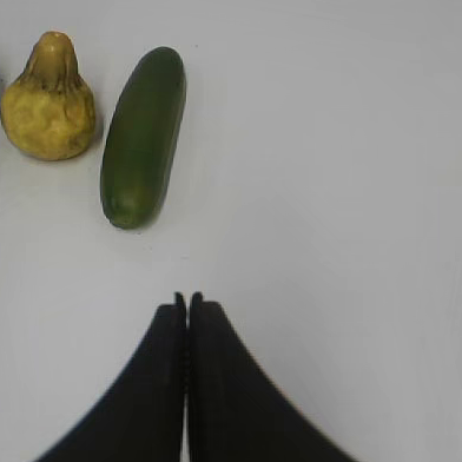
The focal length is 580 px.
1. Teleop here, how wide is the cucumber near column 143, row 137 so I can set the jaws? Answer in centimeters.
Close to 5.2 centimeters.
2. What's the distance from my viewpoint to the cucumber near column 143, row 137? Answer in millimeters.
Somewhere near 407 millimeters.
